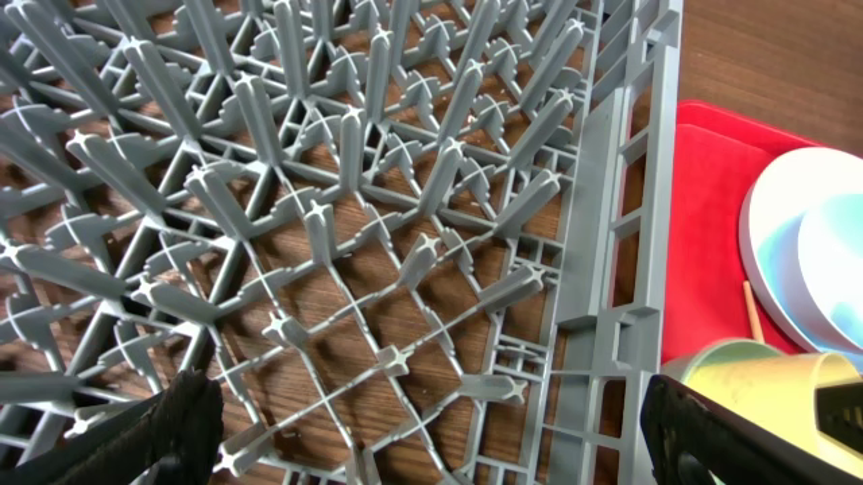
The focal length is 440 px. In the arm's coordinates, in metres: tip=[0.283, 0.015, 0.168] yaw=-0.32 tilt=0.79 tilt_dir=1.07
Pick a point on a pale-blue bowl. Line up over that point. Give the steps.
Pale-blue bowl: pixel (839, 263)
Spot straight below the gripper: (377, 390)
Offset right in the image: about 0.364 m
Offset up in the image: about 0.098 m
Image right, in the arm's axes = (cos(yaw), sin(yaw)) = (cos(-0.32), sin(-0.32)) = (0.949, -0.315)
Image up, in the arm's axes = (-sin(yaw), cos(yaw)) = (0.315, 0.949)
Move = offset right * image right + offset up * image up = 0.364 * (0.949, -0.315) + 0.098 * (0.315, 0.949) = (0.376, -0.022) m
New position = tip + move = (0.283, 0.015) + (0.376, -0.022) = (0.659, -0.007) m
Length of the move = sqrt(0.376^2 + (-0.022)^2) = 0.377 m
Lined up already (within 0.02 m)? 0.377 >= 0.02, so no
